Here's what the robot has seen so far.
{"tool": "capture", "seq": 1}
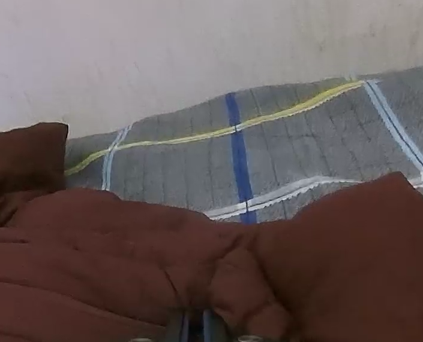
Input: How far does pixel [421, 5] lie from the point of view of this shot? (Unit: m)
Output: 0.346
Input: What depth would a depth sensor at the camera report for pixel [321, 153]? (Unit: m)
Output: 0.271
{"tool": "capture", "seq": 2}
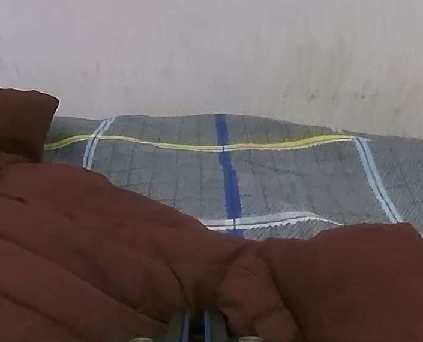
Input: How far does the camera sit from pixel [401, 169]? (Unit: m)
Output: 0.300
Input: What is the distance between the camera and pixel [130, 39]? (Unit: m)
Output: 0.402
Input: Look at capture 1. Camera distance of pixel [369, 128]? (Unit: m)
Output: 0.275
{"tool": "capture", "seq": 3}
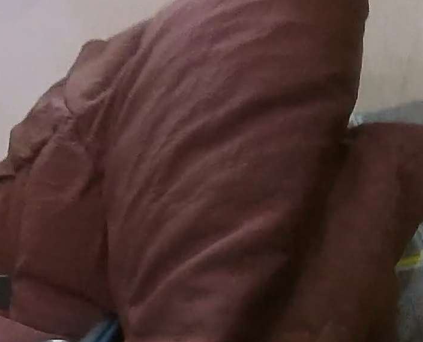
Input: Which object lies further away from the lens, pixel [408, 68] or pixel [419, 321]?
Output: pixel [408, 68]
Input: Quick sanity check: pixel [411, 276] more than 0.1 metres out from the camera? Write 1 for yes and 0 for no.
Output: 1
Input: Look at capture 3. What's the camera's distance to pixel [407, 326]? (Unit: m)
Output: 0.198
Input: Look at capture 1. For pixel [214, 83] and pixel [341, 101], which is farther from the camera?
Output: pixel [214, 83]
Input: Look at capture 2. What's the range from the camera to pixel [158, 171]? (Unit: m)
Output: 0.312
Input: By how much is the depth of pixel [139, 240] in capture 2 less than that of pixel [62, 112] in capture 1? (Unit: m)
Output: 0.269
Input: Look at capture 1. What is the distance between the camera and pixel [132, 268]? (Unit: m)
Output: 0.155
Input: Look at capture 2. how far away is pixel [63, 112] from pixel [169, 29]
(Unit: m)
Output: 0.140
